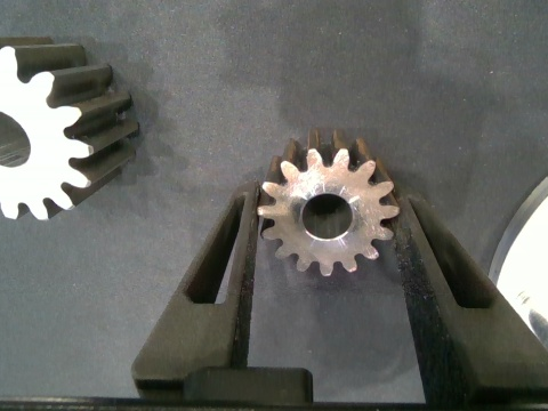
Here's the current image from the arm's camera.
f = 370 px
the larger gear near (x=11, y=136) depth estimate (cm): 11.4
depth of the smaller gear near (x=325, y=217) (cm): 12.6
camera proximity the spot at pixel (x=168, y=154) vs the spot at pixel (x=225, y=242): spot at pixel (x=225, y=242)
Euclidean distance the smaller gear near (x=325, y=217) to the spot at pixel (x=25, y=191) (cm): 9.2
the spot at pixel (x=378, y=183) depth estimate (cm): 10.7
